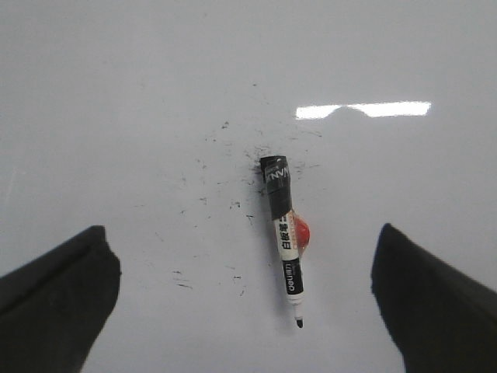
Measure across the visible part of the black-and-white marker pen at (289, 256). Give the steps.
Actual span ≈ 14.2 cm
Edge pixels: (272, 156), (302, 326)
Apparent span = √((302 − 272)² + (326 − 156)²) = 173 px
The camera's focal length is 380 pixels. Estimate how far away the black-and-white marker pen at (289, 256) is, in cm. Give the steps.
Distance from the camera = focal length × actual span ÷ apparent span = 380 × 14.2 ÷ 173 = 31.2 cm
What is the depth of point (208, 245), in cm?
32.7
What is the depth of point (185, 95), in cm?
31.8
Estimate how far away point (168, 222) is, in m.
0.327
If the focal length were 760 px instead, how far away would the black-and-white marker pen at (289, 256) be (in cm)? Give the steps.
Distance from the camera = focal length × actual span ÷ apparent span = 760 × 14.2 ÷ 173 = 62.4 cm
